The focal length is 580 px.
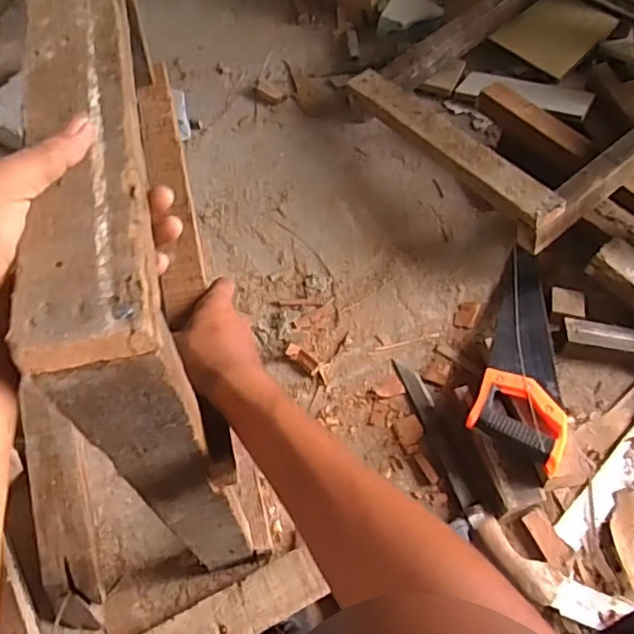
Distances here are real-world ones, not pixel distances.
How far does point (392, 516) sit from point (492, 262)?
0.74 meters

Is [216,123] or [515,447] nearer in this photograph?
[515,447]

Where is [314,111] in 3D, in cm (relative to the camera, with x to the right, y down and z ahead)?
(-0.4, -42.0, 118.5)

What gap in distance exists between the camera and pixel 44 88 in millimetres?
343

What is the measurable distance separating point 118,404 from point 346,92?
1.05m

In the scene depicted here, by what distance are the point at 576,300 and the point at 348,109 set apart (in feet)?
1.97

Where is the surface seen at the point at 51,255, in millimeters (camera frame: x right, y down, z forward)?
(-124, -29, 275)

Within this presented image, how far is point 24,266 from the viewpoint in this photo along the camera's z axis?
0.27 meters

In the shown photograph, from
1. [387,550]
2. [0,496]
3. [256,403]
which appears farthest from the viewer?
[256,403]

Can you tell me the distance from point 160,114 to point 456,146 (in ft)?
1.76

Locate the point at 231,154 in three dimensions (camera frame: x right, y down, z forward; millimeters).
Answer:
(-164, -316, 1132)

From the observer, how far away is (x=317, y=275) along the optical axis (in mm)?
963

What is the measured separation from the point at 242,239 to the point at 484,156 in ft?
1.41

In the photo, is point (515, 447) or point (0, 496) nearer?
point (0, 496)

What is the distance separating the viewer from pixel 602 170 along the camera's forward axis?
886 mm

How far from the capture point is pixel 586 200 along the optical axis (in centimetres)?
90.0

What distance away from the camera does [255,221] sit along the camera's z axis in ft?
3.40

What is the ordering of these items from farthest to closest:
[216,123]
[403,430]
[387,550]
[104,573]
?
[216,123] → [403,430] → [104,573] → [387,550]

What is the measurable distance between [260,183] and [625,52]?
80.9 cm

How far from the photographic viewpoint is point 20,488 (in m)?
0.73

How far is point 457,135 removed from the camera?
0.98 meters

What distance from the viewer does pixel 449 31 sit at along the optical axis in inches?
46.00
